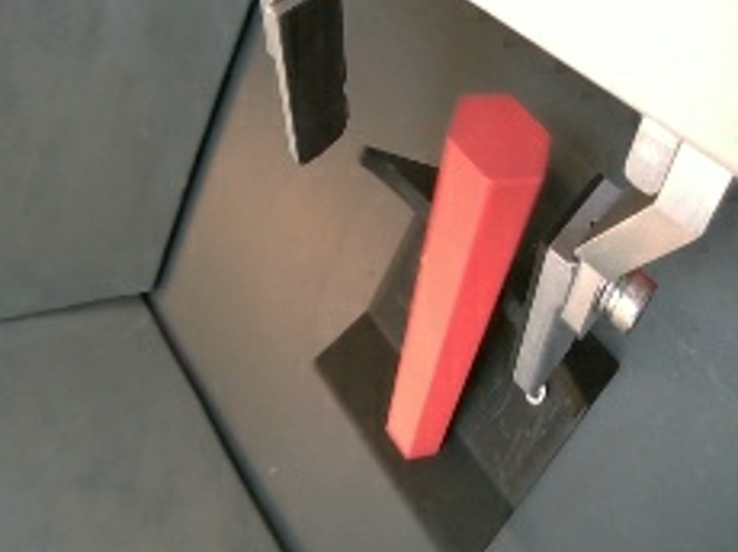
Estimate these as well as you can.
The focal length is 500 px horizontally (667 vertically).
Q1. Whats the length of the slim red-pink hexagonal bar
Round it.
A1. The actual length of the slim red-pink hexagonal bar is close to 15cm.

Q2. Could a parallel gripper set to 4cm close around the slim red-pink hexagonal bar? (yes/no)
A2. yes

